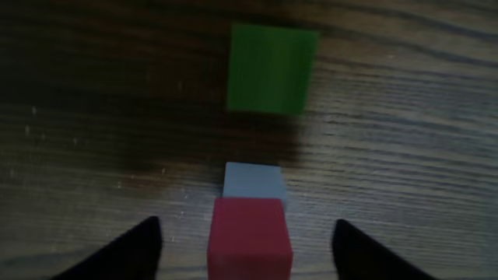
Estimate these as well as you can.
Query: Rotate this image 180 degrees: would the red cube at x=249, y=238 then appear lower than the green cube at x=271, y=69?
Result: no
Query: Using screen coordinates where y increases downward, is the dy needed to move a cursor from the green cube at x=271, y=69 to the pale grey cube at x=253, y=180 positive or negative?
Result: positive
